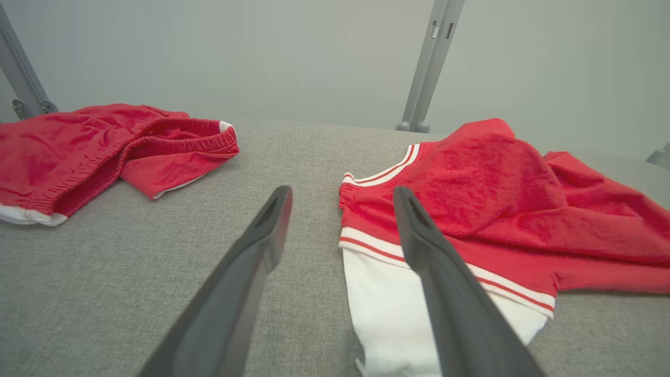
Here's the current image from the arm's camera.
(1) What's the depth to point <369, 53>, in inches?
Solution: around 23.8 in
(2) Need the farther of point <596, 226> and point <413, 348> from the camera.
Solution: point <596, 226>
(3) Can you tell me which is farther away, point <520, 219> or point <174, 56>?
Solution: point <174, 56>
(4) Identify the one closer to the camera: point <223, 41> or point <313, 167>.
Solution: point <313, 167>
